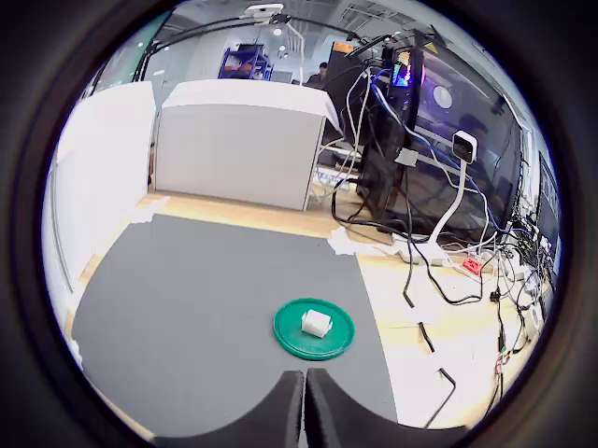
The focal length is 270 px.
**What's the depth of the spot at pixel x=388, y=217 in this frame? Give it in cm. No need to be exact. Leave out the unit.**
49

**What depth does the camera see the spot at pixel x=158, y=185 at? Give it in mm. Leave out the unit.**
483

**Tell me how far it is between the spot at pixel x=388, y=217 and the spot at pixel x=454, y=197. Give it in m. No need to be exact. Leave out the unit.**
0.18

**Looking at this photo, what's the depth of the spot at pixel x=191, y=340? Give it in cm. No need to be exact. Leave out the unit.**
22

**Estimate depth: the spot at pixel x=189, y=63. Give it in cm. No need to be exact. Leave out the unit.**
317

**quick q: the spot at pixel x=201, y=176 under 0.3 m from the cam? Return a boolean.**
false

